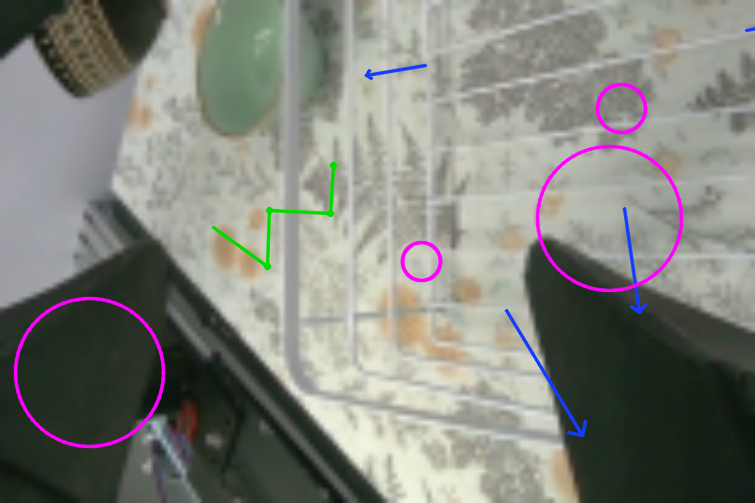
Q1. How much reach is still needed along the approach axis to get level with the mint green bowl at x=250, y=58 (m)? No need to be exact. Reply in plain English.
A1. Depth-wise, along the approach, the mint green bowl at x=250, y=58 lies in front of the fingers by 0.31 m.

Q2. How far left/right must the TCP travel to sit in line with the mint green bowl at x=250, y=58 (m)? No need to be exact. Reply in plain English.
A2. The lateral move that lines the hand up with the mint green bowl at x=250, y=58 is 0.08 m to the left.

